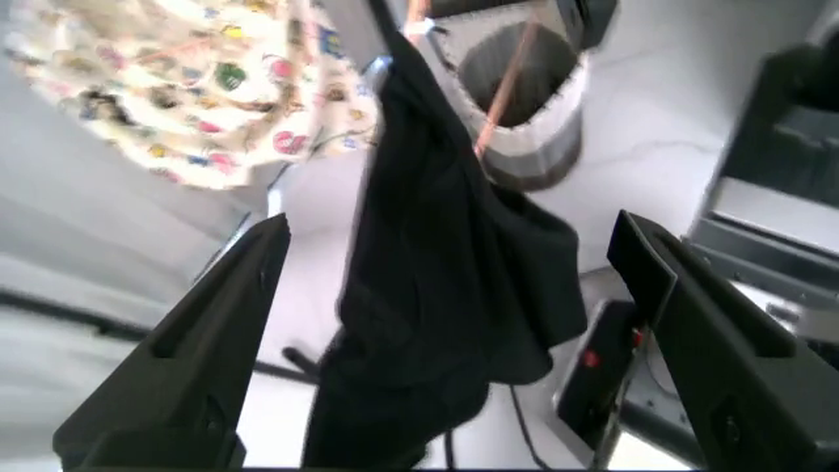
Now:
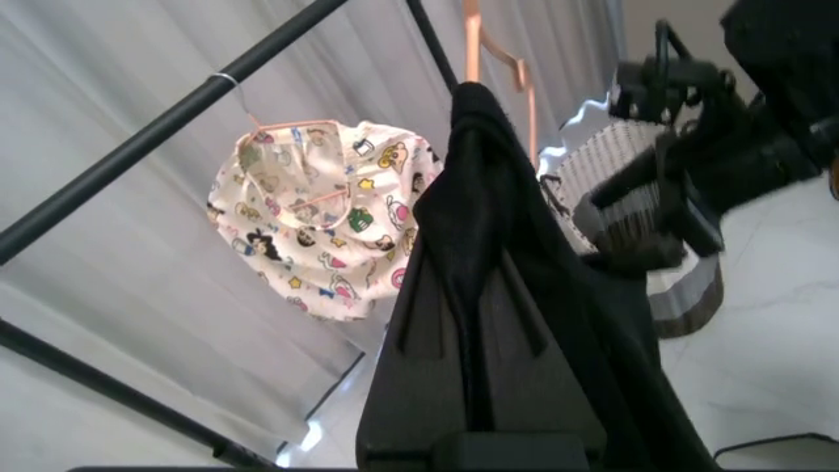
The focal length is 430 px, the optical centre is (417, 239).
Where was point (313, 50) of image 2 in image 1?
out of view
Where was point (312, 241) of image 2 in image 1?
[172, 102]
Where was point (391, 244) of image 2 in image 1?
[269, 104]
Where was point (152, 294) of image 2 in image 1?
out of view
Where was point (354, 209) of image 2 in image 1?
[221, 63]
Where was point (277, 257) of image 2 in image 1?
[129, 122]
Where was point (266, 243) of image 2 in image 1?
[111, 104]
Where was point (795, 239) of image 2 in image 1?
[644, 97]
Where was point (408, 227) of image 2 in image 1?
[288, 84]
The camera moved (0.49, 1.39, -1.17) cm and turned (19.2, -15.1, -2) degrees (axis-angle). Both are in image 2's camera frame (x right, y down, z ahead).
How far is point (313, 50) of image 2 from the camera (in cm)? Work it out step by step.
In image 1: out of view, so can't triangulate
Depth ≈ 124.8 cm
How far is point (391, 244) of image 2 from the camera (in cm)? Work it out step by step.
In image 1: (269, 104)
Lens distortion: small
With the camera's turn undone = (269, 104) rotated by (-19.2, 15.1, 2) degrees = (394, 253)
Disparity in y = 253 - 244 = 9 px, too small to triangulate
Depth ≈ 66.9 cm
